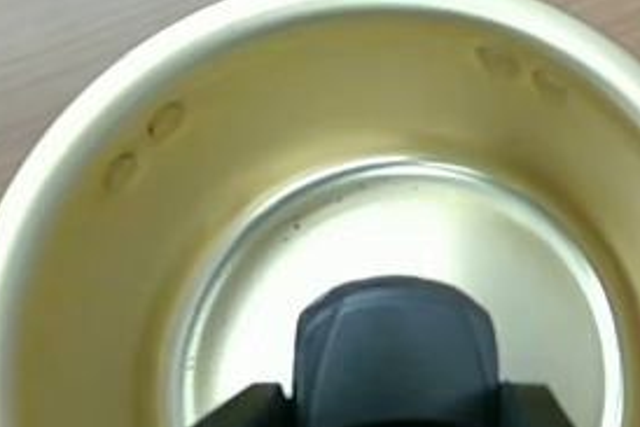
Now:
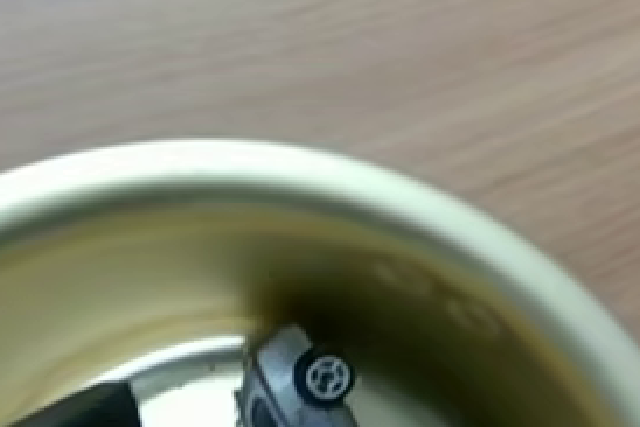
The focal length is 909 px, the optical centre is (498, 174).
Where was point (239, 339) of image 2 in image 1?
[391, 158]
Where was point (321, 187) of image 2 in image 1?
out of view
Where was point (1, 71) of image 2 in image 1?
out of view
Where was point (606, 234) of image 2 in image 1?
out of view
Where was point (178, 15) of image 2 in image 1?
out of view
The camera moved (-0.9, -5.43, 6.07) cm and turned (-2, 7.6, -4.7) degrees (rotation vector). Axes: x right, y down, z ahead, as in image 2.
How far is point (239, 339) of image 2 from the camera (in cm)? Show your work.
In image 1: (391, 158)
Lens distortion: small
With the camera's turn undone = (391, 158) rotated by (2, -7.6, 4.7) degrees = (269, 111)
Disparity in y = 111 - 339 = -228 px
Pixels from centre = 111 - 174 = -63 px
Depth = (focal length * move down - pixels from centre * move ahead) / disparity = (909 * (-5.43) - (-63) * 6.07) / (-228) = (-4935.87 - (-382.41)) / (-228) = -4553.46 / (-228) = 20.0 cm
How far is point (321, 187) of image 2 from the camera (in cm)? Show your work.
In image 1: out of view, so can't triangulate
Estimated depth ~ 14.2 cm
